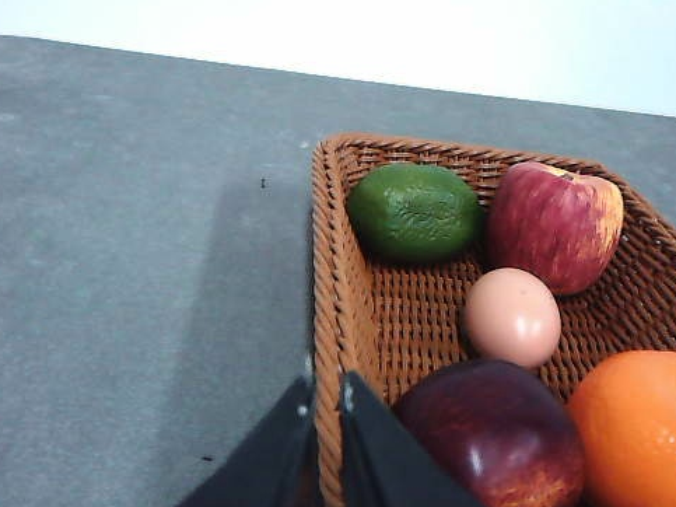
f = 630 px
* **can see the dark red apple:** Yes.
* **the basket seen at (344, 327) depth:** 23.7 cm.
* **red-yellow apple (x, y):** (554, 224)
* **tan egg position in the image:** (512, 317)
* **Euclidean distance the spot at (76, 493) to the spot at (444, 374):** 13.9 cm.
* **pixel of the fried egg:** Fried egg not visible.
